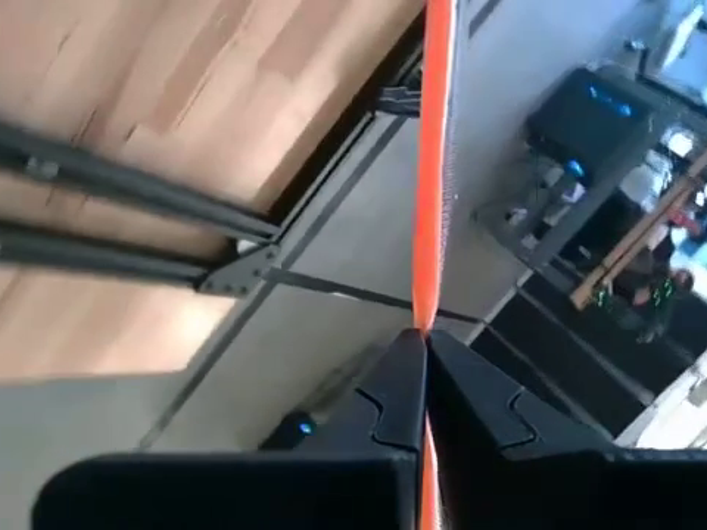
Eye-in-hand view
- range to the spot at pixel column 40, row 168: 0.27 m
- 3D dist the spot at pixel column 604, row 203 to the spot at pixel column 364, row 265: 1.56 m
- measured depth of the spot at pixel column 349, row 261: 2.40 m
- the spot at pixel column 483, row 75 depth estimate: 2.09 m
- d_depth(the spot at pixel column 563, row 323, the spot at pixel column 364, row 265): 0.98 m
